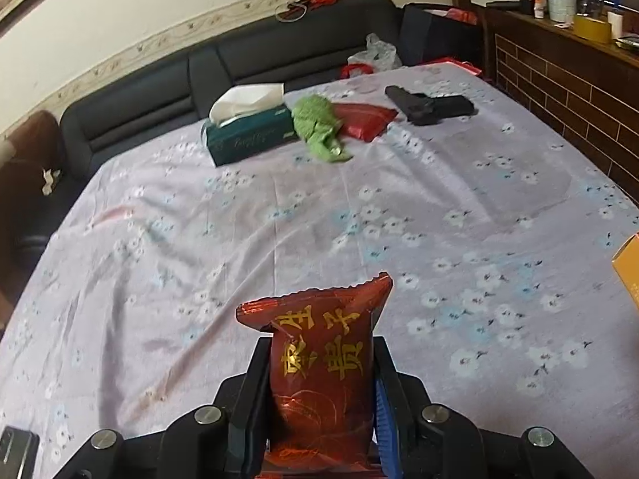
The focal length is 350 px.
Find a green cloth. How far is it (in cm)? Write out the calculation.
Location: (321, 128)
Opposite edges: (298, 136), (341, 123)
Apparent size = sqrt((341 - 298)**2 + (136 - 123)**2) = 45 px
Physical size ~ 6.6 cm
Distance = focal length * physical size / apparent size = 350 * 6.6 / 45 = 51.3 cm
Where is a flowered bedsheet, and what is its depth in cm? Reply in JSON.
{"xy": [267, 219], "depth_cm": 41.2}
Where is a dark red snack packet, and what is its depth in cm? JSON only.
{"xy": [324, 368], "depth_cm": 8.9}
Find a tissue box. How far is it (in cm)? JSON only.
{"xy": [250, 128], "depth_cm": 50.9}
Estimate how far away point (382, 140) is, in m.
0.48
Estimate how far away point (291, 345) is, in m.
0.09
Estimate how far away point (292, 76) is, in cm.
135.2
